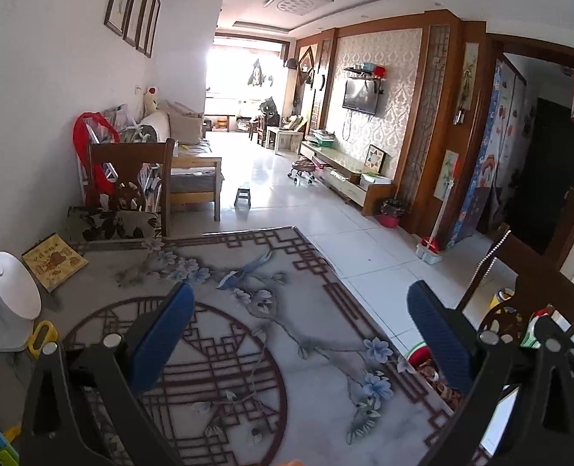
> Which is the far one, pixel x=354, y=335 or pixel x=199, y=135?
pixel x=199, y=135
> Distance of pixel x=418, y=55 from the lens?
around 210cm
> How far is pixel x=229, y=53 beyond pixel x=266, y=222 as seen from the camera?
around 202cm
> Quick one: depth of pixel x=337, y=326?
around 52cm
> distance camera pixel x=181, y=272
around 60cm
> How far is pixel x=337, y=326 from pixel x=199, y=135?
around 344cm
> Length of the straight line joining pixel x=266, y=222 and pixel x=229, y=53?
around 430cm
